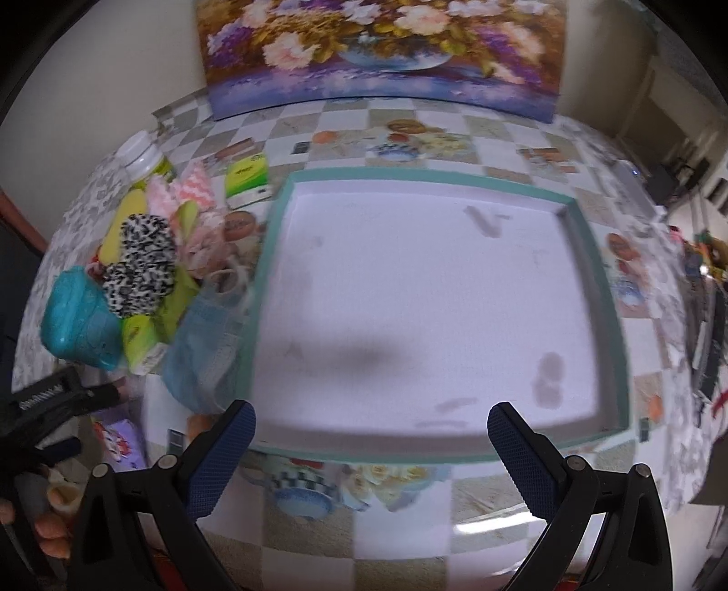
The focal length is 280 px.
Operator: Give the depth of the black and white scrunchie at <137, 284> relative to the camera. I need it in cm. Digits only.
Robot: 17.0
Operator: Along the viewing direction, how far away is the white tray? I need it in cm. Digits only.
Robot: 20.8
